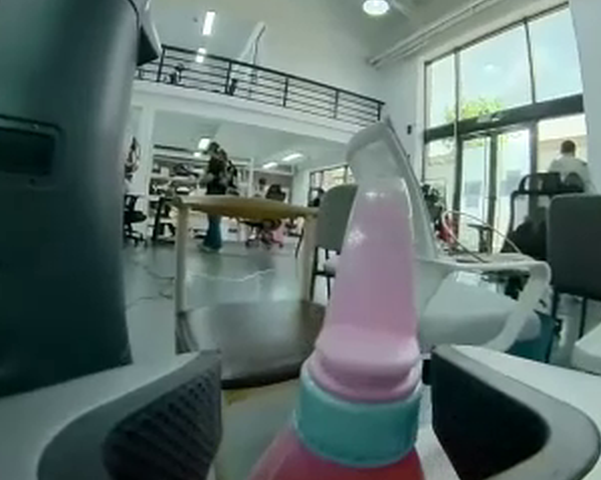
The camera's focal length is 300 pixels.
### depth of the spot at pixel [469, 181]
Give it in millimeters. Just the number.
5061

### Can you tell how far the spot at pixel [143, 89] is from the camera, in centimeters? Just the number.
456.3

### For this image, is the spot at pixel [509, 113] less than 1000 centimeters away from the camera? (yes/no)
yes

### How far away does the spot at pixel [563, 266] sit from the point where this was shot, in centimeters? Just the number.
109.7

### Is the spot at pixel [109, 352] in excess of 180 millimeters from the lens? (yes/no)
yes

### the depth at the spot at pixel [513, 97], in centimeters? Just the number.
409.9

